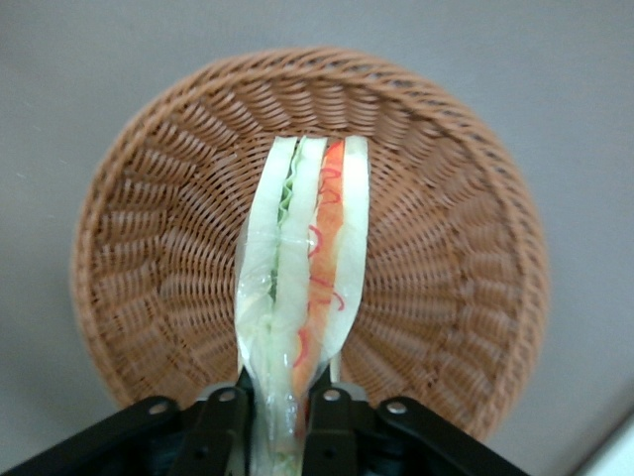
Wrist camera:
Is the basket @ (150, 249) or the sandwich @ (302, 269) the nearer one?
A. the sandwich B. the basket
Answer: A
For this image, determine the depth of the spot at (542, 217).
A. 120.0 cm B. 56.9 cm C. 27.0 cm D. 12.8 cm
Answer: C
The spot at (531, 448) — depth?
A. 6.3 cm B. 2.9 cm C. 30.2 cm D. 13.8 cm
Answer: C
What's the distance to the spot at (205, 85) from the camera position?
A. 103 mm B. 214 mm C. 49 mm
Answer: B
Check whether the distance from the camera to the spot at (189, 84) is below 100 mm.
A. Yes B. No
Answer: B
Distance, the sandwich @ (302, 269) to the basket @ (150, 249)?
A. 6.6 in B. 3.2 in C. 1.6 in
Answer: A
